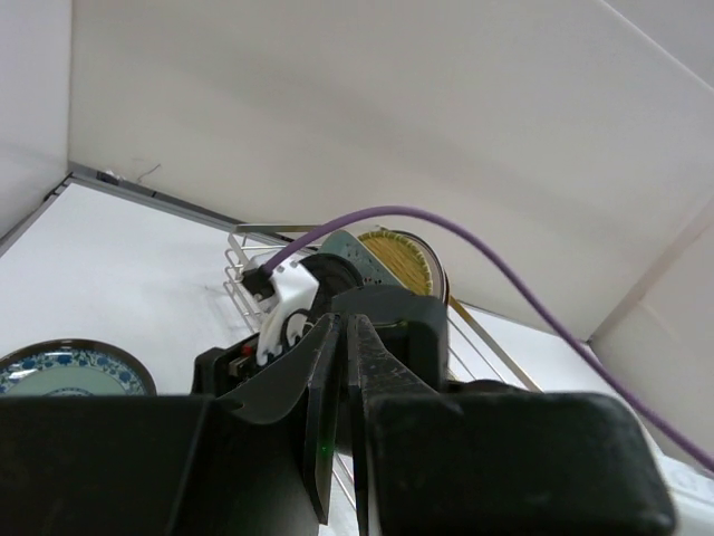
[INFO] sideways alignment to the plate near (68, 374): Left 28.5 cm.
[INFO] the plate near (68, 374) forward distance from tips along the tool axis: 11.3 cm.
